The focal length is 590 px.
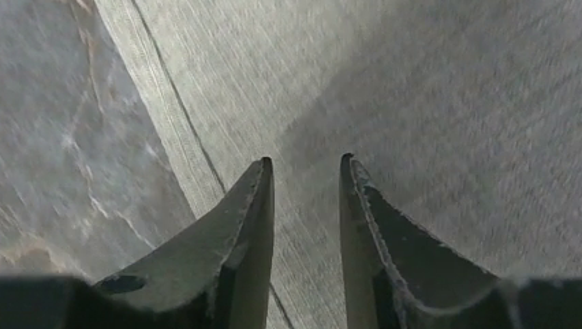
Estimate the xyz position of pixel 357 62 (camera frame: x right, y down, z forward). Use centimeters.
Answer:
(1.7, -2.7, 15.1)

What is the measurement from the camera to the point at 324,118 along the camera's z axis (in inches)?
6.22

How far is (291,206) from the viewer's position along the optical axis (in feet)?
0.54

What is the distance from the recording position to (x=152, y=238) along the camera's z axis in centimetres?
19.4

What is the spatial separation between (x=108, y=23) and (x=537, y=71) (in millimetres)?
137

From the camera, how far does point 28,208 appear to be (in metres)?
0.23

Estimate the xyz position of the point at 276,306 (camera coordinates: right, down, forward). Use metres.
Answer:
(-0.004, 0.040, 0.171)

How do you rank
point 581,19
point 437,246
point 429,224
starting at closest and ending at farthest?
point 437,246 → point 581,19 → point 429,224

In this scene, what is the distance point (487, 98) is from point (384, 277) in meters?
0.07

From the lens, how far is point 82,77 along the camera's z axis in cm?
20.5

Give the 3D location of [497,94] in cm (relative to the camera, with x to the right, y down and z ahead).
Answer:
(4.8, -1.6, 13.4)

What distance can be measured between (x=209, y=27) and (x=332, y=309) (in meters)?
0.09

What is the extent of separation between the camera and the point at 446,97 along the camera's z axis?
0.461 ft

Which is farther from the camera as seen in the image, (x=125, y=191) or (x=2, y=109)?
(x=2, y=109)

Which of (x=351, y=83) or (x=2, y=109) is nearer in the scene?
(x=351, y=83)

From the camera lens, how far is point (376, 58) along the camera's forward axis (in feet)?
0.49

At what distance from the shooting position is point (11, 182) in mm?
229

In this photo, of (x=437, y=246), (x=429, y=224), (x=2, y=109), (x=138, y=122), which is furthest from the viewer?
(x=2, y=109)

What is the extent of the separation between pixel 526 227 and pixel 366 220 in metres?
0.05

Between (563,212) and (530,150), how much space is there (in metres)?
0.01

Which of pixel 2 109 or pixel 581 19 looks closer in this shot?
pixel 581 19

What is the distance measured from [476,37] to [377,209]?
5.4 cm

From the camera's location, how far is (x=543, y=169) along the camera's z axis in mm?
131
